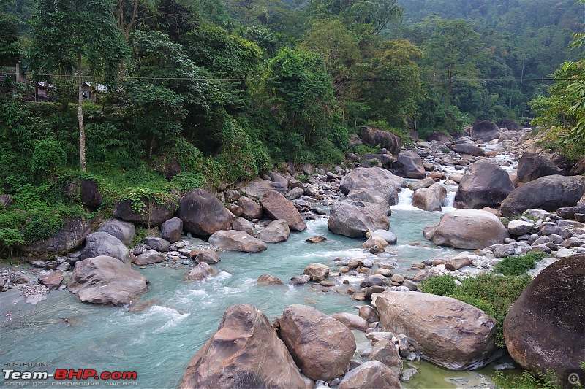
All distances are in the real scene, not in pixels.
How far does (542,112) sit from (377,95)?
13499 millimetres

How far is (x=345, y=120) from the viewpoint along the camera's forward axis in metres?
34.4

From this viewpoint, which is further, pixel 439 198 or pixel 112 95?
pixel 439 198

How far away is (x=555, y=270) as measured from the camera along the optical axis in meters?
6.83

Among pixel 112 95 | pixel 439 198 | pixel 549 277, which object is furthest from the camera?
pixel 439 198

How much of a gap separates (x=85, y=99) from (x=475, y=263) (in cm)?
1752

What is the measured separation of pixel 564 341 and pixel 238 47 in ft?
67.0

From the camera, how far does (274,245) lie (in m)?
14.5

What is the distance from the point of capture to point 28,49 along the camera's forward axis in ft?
45.8

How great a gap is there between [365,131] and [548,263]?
24.1m

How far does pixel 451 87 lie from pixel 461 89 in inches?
111

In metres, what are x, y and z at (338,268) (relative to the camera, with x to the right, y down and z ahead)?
(1.39, 2.23, 12.20)

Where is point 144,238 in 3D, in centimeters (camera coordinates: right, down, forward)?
(-494, 147, 1362)

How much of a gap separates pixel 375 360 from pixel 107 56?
13.6m

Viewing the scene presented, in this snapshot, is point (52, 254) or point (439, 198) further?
point (439, 198)

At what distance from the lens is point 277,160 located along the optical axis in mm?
24531

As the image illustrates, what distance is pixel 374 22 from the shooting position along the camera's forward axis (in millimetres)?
44844

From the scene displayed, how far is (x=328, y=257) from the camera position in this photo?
13352 mm

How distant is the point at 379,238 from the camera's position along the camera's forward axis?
47.1 ft

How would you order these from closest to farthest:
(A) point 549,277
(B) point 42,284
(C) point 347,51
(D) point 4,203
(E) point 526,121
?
(A) point 549,277 → (B) point 42,284 → (D) point 4,203 → (C) point 347,51 → (E) point 526,121

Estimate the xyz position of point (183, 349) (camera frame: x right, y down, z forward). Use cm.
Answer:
(-210, 298, 783)

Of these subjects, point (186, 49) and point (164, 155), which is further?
point (186, 49)

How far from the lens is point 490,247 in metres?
12.9
